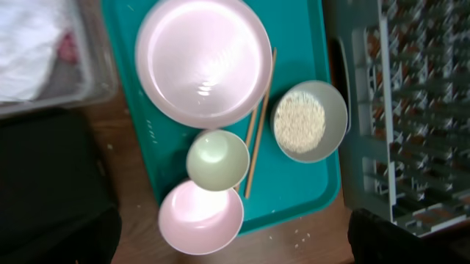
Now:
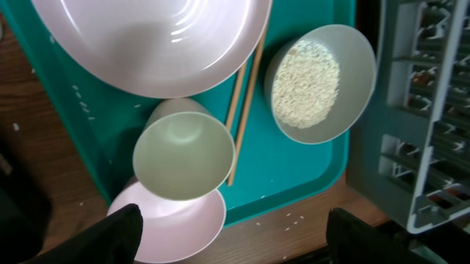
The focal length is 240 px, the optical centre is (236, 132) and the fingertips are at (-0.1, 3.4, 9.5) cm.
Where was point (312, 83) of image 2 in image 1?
[304, 120]
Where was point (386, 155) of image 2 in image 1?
[367, 174]
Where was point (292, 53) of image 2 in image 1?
[288, 100]
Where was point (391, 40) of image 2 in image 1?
[355, 90]
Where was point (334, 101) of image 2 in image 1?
[322, 134]
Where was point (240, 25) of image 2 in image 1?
[253, 82]
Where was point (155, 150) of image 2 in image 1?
[196, 161]
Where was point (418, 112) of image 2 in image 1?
[379, 138]
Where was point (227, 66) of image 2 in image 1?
[244, 107]
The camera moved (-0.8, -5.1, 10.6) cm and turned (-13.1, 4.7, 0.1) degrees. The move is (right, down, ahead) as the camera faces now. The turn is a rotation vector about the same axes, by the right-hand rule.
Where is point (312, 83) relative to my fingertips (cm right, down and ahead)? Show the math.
In image 1: (304, 120)
Lens distortion: small
With the camera's turn undone = (304, 120) rotated by (13.1, -4.7, -0.1) degrees = (285, 64)
Parallax in x = 285 - 312 = -27 px
Pixels from centre = 285 - 236 = 49 px
Depth = (focal length * move right - pixels from centre * move ahead) / parallax = (240 * (-0.8) - 49 * 10.6) / (-27) = (-192 - 519.4) / (-27) = -711.4 / (-27) = 26.3 cm
Right of the camera = (x - centre x) * depth / focal length = (312 - 236) * 26.3 / 240 = 8.3 cm
Down from the camera = (y - centre y) * depth / focal length = (83 - 132) * 26.3 / 240 = -5.4 cm
Offset = (right, down, depth) - fingertips = (8.3, -5.4, 26.3) - (-0.1, 3.4, 9.5) = (8.4, -8.8, 16.8) cm
Between the fingers? no
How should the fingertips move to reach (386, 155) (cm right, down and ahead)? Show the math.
In image 1: (367, 174)
Lens distortion: small
With the camera's turn undone = (367, 174) rotated by (13.1, -4.7, -0.1) degrees = (341, 118)
Parallax in x = 341 - 386 = -45 px
Pixels from centre = 341 - 236 = 105 px
Depth = (focal length * move right - pixels from centre * move ahead) / parallax = (240 * (-0.8) - 105 * 10.6) / (-45) = (-192 - 1113) / (-45) = -1305 / (-45) = 29.0 cm
Right of the camera ≈ 18.4 cm
Down from the camera ≈ 2.8 cm
Offset = (right, down, depth) - fingertips = (18.4, 2.8, 29.0) - (-0.1, 3.4, 9.5) = (18.5, -0.6, 19.5) cm
Between the fingers? no
